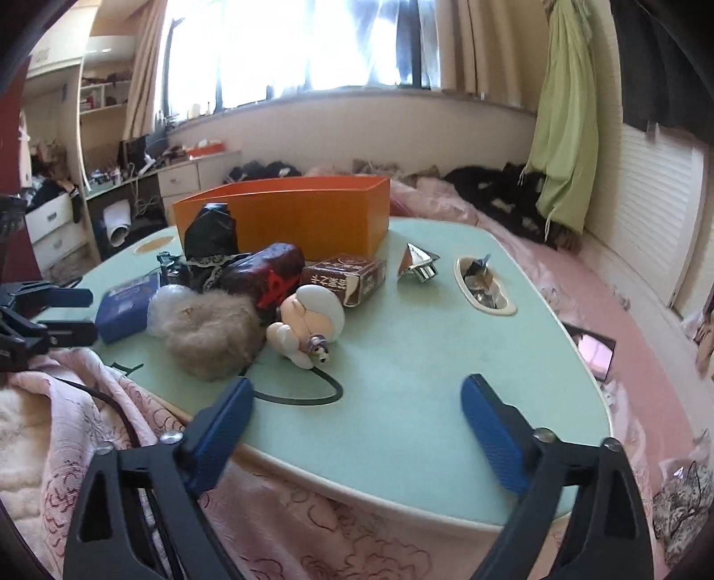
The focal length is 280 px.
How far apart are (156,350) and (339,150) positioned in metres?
1.460

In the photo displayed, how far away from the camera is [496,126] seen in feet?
3.446

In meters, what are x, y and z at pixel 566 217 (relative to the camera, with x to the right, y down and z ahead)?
(0.741, -0.306, 0.730)

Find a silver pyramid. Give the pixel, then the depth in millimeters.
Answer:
(417, 263), 199 millimeters

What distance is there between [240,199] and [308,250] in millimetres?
84

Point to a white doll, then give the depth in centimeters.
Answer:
[308, 321], 12.8 centimeters

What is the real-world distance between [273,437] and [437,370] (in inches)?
3.35

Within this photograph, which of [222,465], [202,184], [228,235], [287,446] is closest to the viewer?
[222,465]

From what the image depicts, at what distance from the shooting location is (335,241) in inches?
9.40

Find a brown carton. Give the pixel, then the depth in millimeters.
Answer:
(353, 277), 162 millimeters

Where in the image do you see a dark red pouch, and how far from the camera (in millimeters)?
(263, 272), 151 millimeters

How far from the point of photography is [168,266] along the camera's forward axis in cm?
19.1

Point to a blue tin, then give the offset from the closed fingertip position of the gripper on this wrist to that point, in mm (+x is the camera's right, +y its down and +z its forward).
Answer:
(125,304), offset (-176, -37, 24)

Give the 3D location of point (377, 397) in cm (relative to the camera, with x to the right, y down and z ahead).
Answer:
(0.9, 4.2, 12.0)

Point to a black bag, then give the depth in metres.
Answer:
(210, 232), 0.178 metres

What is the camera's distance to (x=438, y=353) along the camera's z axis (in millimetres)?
145

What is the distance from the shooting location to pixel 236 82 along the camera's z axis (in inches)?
49.31

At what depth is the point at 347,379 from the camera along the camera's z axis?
13.0 cm

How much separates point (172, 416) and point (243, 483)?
5.1 cm

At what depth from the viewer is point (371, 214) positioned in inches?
9.06

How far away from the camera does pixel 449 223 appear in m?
0.363

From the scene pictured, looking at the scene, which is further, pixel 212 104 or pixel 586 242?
pixel 212 104

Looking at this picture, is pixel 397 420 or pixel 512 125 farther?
pixel 512 125
